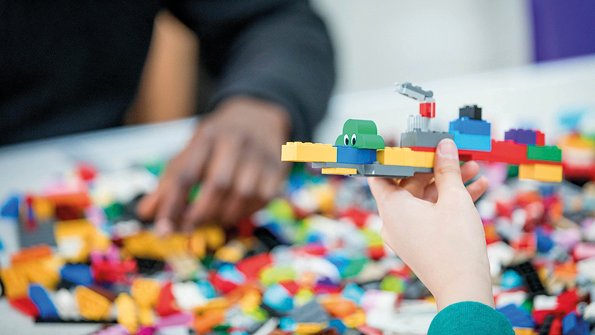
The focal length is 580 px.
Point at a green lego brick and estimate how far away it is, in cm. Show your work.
Pixel: (360, 135)
Edges: (341, 134), (383, 138)
Size in the image = sqrt((383 - 341)**2 + (138 - 134)**2) = 42 px
Physical size ~ 2.5 cm
Distance from the camera = focal length * physical size / size in the image = 580 * 2.5 / 42 = 34.5 cm
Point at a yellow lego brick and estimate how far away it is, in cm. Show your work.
Pixel: (309, 152)
Edges: (281, 151), (336, 153)
Size in the image = sqrt((336 - 281)**2 + (153 - 151)**2) = 55 px
Physical size ~ 3.1 cm
Distance from the camera = focal length * physical size / size in the image = 580 * 3.1 / 55 = 32.7 cm
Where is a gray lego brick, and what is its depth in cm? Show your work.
Pixel: (377, 170)
Edges: (312, 165), (432, 171)
Size in the image = sqrt((432 - 312)**2 + (171 - 165)**2) = 120 px
Physical size ~ 6.9 cm
Distance from the camera = focal length * physical size / size in the image = 580 * 6.9 / 120 = 33.4 cm
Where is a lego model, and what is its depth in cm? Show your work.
Pixel: (424, 143)
Edges: (283, 145), (558, 147)
Size in the image = sqrt((558 - 283)**2 + (147 - 145)**2) = 275 px
Physical size ~ 16.5 cm
Distance from the camera = focal length * physical size / size in the image = 580 * 16.5 / 275 = 34.8 cm
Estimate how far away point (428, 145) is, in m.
0.350
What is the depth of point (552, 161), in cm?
38.8
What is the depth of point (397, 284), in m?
0.476
